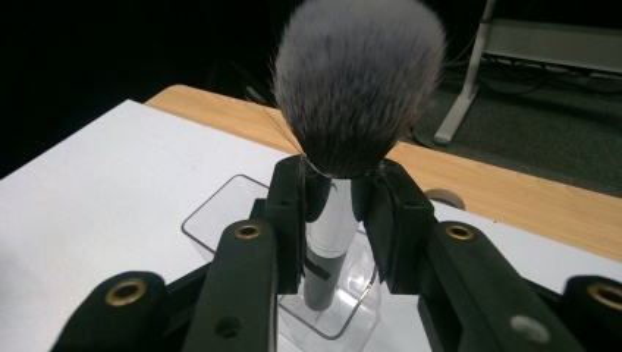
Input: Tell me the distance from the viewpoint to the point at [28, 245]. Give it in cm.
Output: 36.1cm
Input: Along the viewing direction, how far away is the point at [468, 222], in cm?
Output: 30.3cm
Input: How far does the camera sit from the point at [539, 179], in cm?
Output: 35.6cm
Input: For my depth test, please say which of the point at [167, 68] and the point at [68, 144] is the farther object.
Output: The point at [167, 68]
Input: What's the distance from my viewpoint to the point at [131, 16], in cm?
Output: 112.1cm
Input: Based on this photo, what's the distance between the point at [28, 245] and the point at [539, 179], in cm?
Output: 58.3cm
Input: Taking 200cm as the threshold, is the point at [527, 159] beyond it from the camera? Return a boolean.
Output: False
